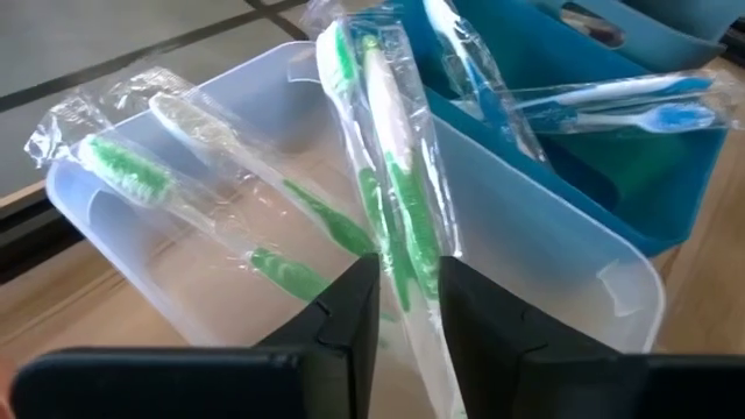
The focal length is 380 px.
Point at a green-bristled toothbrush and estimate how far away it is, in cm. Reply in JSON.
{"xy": [334, 56], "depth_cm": 16.0}
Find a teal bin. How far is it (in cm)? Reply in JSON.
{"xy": [632, 179], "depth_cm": 24.4}
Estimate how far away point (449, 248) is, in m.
0.147
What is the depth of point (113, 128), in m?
0.124
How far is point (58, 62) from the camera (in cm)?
143.0
